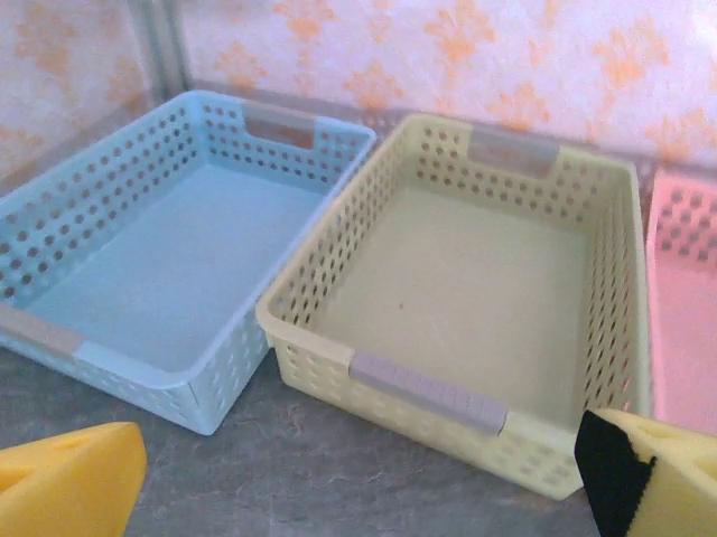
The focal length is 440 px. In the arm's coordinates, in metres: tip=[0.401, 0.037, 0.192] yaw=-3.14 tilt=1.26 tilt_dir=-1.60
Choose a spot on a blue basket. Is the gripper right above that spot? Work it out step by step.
Blue basket: at (142, 251)
Where the gripper would land: below the image
Gap right in the image ≈ -0.181 m
Gap up in the image ≈ 0.250 m
Image right, in the arm's axes = (cos(yaw), sin(yaw)) = (cos(-3.14), sin(-3.14)) = (-1.000, -0.002)
Image up, in the arm's axes = (-sin(yaw), cos(yaw)) = (0.002, -1.000)
Move = gap right * image right + gap up * image up = -0.181 * (-1.000, -0.002) + 0.250 * (0.002, -1.000) = (0.181, -0.250) m
Goal = tip + move = (0.401, 0.037) + (0.181, -0.250) = (0.582, -0.213) m
Distance to move = sqrt(0.181^2 + (-0.250)^2) = 0.309 m
Lined up (within 0.02 m)? 0.309 >= 0.02, so no
